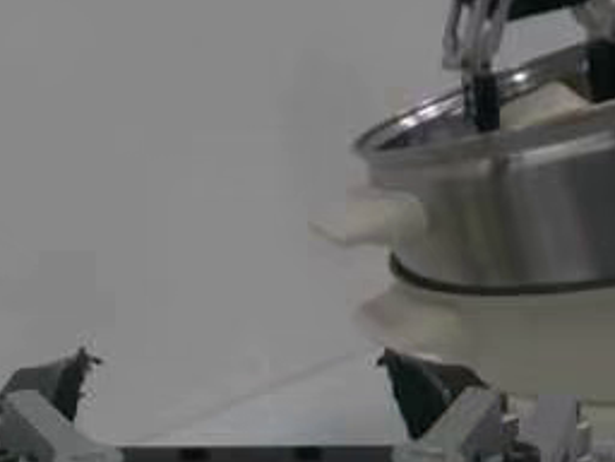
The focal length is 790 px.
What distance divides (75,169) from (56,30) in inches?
4.77

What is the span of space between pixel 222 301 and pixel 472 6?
37.3cm

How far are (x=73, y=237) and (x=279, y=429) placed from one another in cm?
24.2

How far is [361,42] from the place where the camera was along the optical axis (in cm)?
71.6

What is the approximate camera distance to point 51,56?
64.9 centimetres

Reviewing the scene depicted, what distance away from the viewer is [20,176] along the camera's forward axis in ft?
2.171

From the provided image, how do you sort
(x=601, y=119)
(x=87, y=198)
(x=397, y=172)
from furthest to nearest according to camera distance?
(x=87, y=198), (x=397, y=172), (x=601, y=119)

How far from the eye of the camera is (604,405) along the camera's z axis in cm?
35.8

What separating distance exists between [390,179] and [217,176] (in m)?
0.336

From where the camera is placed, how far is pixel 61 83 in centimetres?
65.6

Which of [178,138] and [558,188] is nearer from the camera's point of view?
[558,188]

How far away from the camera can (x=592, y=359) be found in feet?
1.151

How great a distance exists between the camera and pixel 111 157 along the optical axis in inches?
26.73

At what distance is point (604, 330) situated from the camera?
1.128 feet

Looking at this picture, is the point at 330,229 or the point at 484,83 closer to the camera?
the point at 330,229

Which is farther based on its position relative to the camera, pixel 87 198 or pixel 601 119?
pixel 87 198

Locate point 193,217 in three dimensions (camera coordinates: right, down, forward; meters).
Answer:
(-0.105, -0.012, 0.708)

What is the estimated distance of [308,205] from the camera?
733 mm

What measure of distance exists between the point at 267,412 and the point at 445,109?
32.3 cm

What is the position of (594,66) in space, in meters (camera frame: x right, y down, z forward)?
(0.169, -0.099, 0.494)

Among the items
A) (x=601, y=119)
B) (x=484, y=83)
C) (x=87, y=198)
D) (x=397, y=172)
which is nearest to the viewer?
(x=601, y=119)

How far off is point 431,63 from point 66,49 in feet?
1.079

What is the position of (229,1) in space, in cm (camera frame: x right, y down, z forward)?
(-6.9, -20.1, 68.0)
